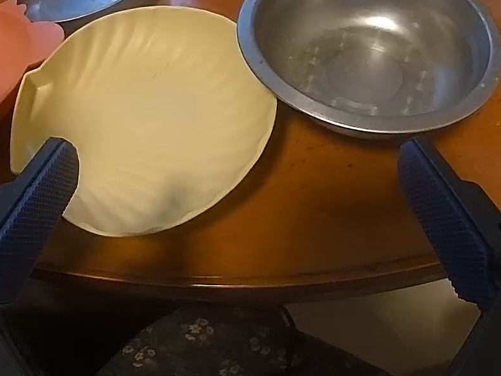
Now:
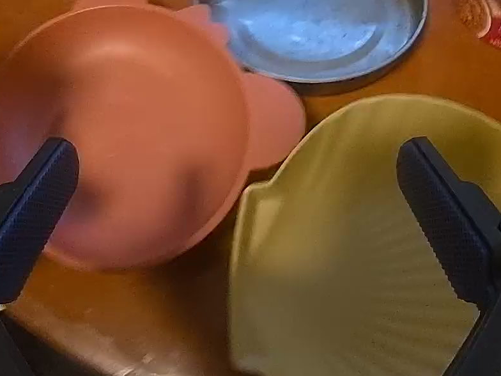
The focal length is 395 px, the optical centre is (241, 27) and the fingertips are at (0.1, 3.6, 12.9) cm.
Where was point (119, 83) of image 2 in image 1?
out of view
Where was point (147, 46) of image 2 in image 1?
out of view
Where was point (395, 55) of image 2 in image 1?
out of view
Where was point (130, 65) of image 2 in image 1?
out of view
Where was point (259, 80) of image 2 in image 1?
[38, 24]
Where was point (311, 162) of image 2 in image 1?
[72, 59]
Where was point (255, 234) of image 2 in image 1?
[34, 107]
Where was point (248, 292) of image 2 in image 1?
[28, 137]
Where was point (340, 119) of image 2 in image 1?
[87, 29]
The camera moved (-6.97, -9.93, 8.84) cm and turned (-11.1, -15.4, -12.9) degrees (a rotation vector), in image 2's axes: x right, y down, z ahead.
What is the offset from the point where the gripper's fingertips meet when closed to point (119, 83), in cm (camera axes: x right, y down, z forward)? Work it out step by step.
In image 1: out of view, so can't triangulate
Depth ≈ 20.7 cm
Right of the camera ≈ -6.7 cm
Down from the camera ≈ 3.1 cm
From the fingertips = (right, down, depth) - fingertips = (-6.7, 3.1, 20.7) - (0.1, 3.6, 12.9) = (-6.8, -0.5, 7.8) cm
Between the fingers? no
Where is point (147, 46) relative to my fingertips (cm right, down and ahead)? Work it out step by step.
In image 1: out of view, so can't triangulate
Depth ≈ 21.4 cm
Right of the camera = (x - centre x) · depth / focal length = (147 - 241) · 21.4 / 395 = -5.1 cm
Down from the camera = (y - centre y) · depth / focal length = (46 - 27) · 21.4 / 395 = 1.0 cm
From the fingertips = (right, down, depth) - fingertips = (-5.1, 1.0, 21.4) - (0.1, 3.6, 12.9) = (-5.2, -2.6, 8.5) cm
Between the fingers? no
